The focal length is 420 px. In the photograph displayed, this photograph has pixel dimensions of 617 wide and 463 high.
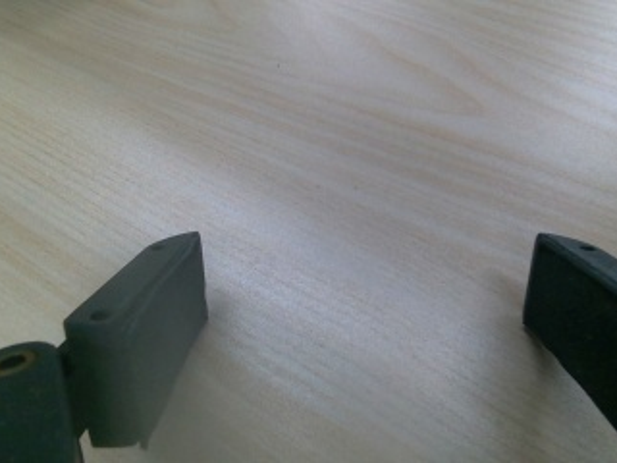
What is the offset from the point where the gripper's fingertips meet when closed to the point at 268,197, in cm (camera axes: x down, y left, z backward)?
(-1.6, 2.6, -0.9)

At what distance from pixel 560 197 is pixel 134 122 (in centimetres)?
13.2

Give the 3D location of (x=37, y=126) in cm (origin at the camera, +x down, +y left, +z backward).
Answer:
(-3.4, 8.7, -13.8)

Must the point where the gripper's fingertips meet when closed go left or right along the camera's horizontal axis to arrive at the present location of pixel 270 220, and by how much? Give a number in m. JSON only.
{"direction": "left", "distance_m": 0.025}

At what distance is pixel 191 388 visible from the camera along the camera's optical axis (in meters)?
0.097

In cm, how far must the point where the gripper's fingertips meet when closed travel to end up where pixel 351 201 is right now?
1.7

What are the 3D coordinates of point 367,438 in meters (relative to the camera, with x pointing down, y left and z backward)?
(0.045, -0.013, -0.090)

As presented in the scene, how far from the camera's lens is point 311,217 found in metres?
0.117

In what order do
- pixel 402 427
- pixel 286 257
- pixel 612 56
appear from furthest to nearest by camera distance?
pixel 612 56 → pixel 286 257 → pixel 402 427

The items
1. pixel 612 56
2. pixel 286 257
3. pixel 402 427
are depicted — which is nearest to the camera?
pixel 402 427

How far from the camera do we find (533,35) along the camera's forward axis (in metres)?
0.150

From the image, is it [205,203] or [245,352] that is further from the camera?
[205,203]

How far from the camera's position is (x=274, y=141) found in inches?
5.14

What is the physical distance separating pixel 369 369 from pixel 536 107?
0.333 feet

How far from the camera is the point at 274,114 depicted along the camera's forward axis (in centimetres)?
13.6

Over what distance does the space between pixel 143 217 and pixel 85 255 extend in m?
0.018

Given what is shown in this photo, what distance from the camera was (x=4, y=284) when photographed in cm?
11.2

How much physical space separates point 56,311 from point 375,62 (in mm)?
123

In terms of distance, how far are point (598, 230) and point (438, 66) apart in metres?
0.075

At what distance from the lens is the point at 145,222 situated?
119 mm

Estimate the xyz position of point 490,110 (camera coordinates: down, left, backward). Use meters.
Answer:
(-0.039, -0.059, -0.133)

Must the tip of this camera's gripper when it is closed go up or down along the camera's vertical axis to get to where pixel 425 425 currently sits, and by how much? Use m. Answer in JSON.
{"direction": "down", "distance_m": 0.036}

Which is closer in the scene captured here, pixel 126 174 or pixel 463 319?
pixel 463 319

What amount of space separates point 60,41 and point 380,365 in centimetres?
16.1

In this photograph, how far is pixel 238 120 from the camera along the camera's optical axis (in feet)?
0.445

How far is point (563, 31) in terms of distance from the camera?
15.0 cm

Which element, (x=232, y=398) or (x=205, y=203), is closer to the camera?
(x=232, y=398)
